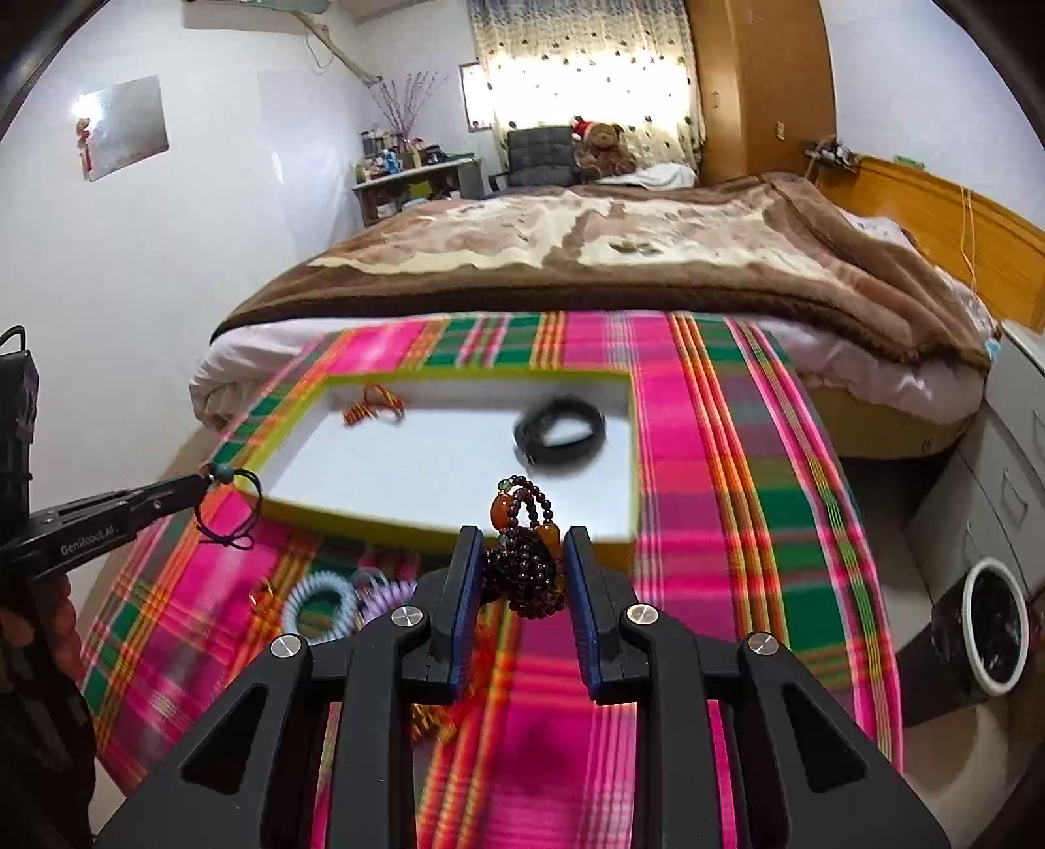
If you measured from the camera, would the brown blanket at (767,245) or the black wristband be closer?

the black wristband

need width of the black wristband

approx. 6.4 cm

Please compute the straight-line distance between the brown blanket at (767,245) and the black wristband at (535,426).

approx. 100.8 cm

